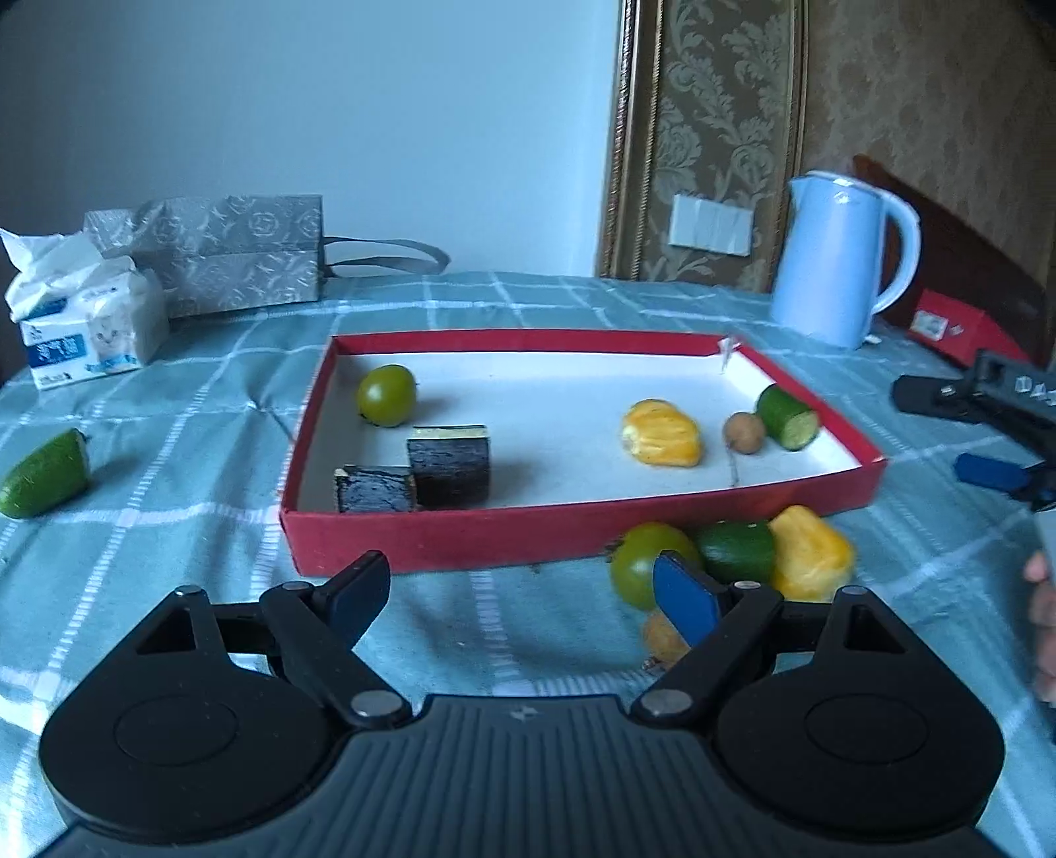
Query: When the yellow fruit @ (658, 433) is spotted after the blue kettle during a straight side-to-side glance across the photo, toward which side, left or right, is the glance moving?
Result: left
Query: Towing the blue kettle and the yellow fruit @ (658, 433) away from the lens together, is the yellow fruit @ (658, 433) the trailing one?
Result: yes
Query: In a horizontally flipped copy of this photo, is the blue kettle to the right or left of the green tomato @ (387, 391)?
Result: left
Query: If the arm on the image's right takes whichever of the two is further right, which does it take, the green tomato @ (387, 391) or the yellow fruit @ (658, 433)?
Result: the yellow fruit
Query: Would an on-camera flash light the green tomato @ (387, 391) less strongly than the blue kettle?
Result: no
